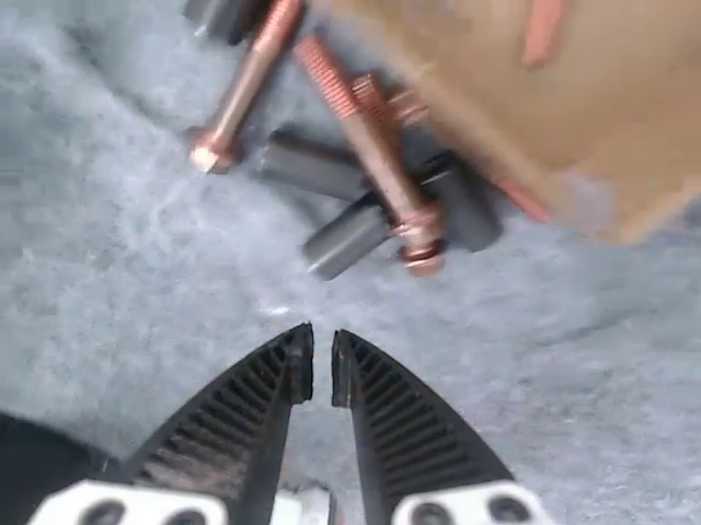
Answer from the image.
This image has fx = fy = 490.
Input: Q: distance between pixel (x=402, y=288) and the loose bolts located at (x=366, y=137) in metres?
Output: 0.068
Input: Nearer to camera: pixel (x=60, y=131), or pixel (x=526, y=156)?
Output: pixel (x=526, y=156)
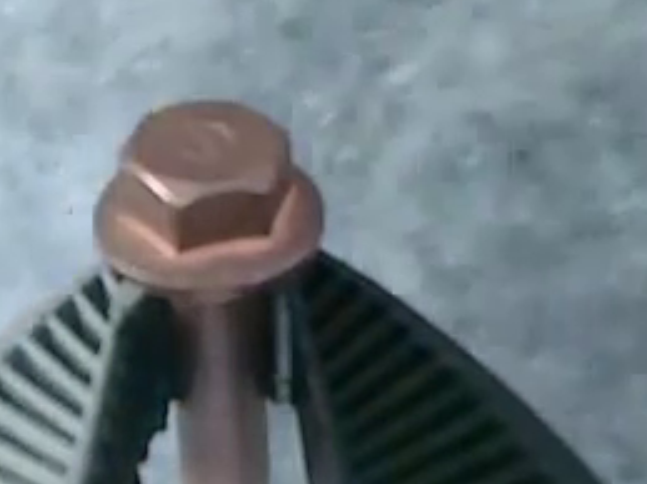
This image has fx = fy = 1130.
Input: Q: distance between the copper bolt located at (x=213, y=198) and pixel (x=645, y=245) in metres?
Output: 0.070
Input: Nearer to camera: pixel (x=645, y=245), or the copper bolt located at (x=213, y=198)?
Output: copper bolt located at (x=213, y=198)
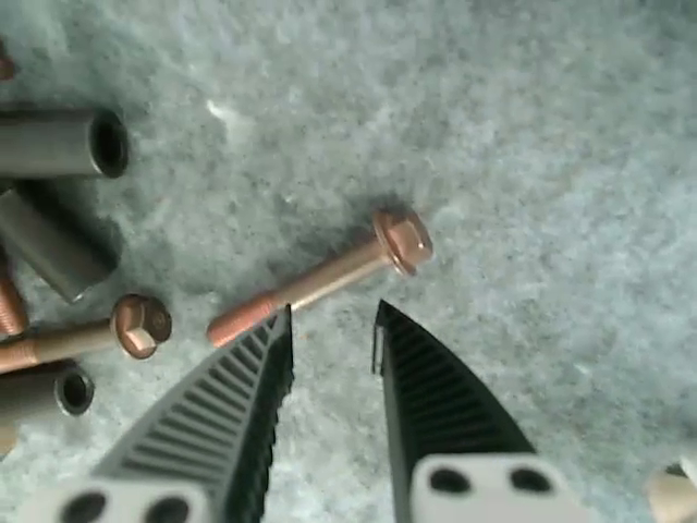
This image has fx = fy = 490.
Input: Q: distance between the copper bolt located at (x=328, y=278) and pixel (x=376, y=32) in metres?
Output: 0.069
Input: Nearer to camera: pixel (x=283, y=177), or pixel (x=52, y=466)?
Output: pixel (x=283, y=177)
